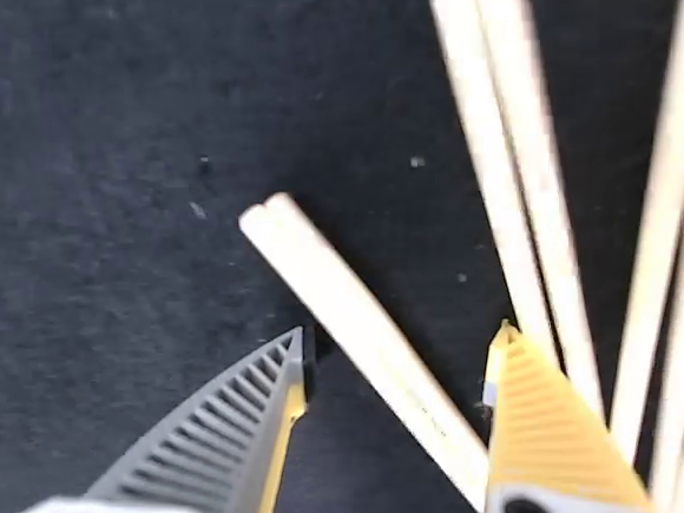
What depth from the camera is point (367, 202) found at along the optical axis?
102mm

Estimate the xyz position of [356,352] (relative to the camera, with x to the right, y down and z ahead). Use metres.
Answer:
(0.003, 0.021, 0.116)

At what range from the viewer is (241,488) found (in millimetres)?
80

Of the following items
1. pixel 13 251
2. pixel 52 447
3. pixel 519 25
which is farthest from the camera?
pixel 52 447

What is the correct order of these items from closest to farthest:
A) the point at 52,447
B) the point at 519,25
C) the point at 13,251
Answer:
the point at 519,25 < the point at 13,251 < the point at 52,447

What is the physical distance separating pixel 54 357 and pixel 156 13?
0.078m

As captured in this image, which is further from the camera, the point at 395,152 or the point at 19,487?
the point at 19,487

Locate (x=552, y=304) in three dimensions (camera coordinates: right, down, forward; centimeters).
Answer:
(4.4, 1.0, 11.2)

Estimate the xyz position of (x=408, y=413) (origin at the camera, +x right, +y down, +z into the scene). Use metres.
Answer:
(0.016, 0.037, 0.123)

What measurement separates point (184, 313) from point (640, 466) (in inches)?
4.66

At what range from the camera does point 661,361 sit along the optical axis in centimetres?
11.8

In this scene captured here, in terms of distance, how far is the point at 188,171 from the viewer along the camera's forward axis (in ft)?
0.329

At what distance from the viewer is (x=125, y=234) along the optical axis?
0.348ft

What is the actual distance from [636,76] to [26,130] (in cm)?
10.8

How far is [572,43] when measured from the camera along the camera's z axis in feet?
0.293

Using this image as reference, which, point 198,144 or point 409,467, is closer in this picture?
point 198,144

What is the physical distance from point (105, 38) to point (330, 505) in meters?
0.120

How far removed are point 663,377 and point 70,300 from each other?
0.433 feet

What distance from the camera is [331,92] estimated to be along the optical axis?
9.3 cm

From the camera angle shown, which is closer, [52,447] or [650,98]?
[650,98]

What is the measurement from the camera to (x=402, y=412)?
0.123 meters

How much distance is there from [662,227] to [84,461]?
0.470 feet

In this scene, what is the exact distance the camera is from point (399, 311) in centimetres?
11.4
